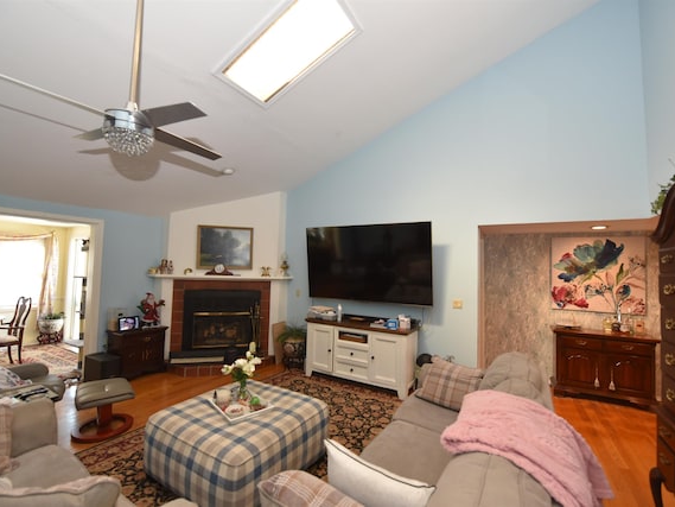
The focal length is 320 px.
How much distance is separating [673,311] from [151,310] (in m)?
5.08

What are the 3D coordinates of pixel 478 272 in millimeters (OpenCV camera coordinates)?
(1624, 220, 3650)

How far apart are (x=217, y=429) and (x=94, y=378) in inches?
106

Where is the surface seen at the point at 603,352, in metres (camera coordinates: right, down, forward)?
(2.99, 1.11, 3.58)

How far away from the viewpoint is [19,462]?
170 centimetres

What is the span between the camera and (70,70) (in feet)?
6.65

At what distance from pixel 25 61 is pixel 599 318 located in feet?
19.2

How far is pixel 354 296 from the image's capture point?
4.14m

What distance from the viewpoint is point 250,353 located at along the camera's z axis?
92.6 inches

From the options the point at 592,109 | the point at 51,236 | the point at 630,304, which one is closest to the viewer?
the point at 592,109

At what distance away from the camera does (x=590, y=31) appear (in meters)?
3.21

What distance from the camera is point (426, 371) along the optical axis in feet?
8.61

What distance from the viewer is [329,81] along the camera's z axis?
9.48 ft

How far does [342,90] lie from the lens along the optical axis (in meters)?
3.08

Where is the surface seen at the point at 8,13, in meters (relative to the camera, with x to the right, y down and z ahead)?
(-1.74, -1.27, 1.67)

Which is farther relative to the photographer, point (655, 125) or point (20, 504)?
point (655, 125)

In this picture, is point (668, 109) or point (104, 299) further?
point (104, 299)

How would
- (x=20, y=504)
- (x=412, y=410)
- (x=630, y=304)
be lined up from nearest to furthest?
(x=20, y=504)
(x=412, y=410)
(x=630, y=304)

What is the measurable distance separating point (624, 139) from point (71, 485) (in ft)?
14.8

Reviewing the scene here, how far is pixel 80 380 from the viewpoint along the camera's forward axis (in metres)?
4.01

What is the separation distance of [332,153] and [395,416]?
3.29 metres

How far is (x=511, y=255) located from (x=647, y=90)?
2.18 meters

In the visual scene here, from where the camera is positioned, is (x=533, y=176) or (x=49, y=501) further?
(x=533, y=176)
